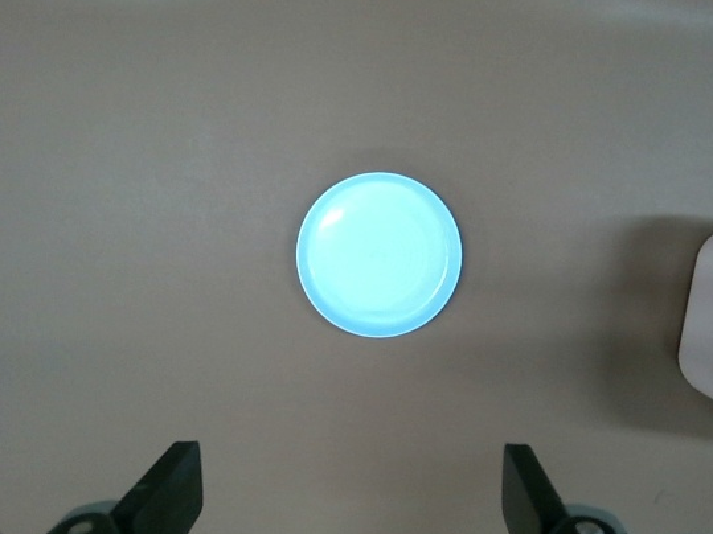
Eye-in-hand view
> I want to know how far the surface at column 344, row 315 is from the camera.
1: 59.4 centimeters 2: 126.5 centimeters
1
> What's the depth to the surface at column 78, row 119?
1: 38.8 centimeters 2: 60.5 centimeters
2
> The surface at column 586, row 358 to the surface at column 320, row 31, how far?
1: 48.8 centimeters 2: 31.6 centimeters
1
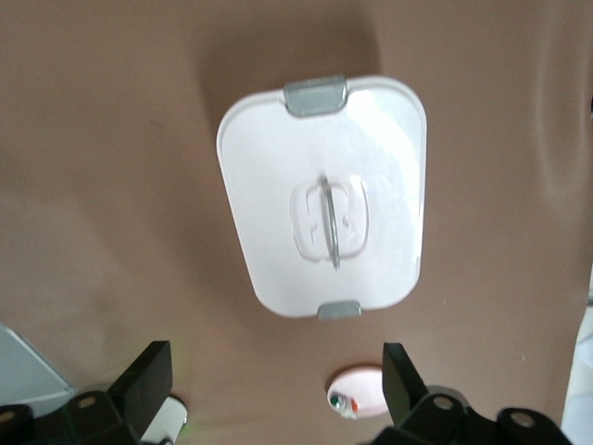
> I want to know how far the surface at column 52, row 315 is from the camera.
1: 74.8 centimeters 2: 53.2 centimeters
1
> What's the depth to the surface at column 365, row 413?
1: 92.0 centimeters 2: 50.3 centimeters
1
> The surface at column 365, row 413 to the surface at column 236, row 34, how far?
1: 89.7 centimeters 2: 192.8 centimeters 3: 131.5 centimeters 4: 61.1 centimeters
1
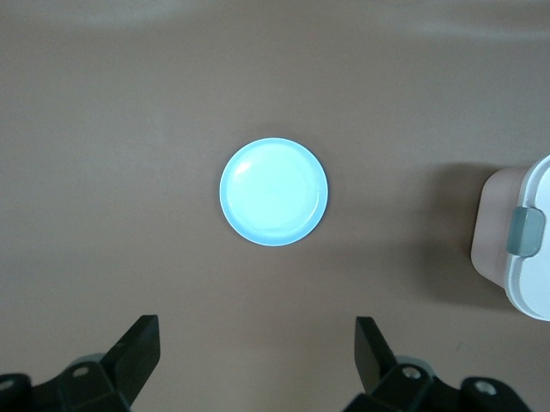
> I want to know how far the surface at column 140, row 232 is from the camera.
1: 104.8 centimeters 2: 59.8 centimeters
2
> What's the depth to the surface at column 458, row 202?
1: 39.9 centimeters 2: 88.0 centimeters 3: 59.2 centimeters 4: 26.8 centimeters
3
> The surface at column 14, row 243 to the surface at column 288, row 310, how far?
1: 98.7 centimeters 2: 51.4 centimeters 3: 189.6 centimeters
2
